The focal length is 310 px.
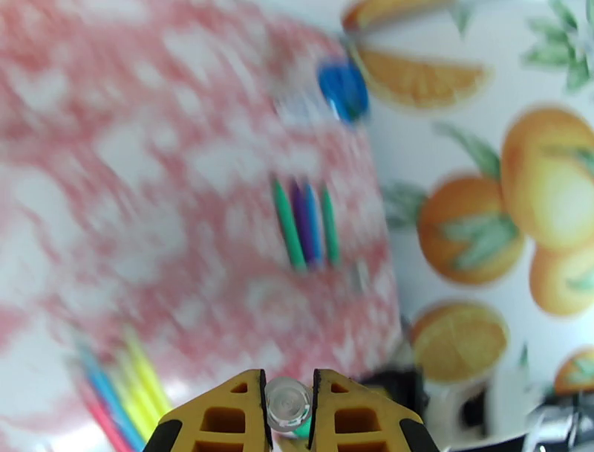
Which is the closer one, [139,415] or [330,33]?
[139,415]

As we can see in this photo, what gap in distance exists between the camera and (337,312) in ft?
1.59

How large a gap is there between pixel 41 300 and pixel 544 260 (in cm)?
81.2

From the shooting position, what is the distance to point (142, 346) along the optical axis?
24.2 cm

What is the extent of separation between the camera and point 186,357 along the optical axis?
27.7 cm

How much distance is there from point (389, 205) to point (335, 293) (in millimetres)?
325

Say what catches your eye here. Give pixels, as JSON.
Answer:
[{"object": "clear cap", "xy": [287, 405]}]

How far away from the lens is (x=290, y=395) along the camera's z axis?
0.261 ft

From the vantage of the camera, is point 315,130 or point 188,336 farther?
point 315,130

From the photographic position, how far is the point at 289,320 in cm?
39.6

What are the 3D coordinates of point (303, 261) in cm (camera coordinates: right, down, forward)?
(1.6, 4.0, 41.1)

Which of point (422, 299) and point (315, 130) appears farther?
point (422, 299)

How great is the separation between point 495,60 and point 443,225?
39.8 cm

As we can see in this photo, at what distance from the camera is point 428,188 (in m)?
0.65

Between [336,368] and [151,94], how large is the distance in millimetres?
464

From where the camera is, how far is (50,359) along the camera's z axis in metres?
0.17

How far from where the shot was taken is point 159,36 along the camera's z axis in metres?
0.27

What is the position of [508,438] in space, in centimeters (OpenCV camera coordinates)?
(10.4, 9.9, 9.2)
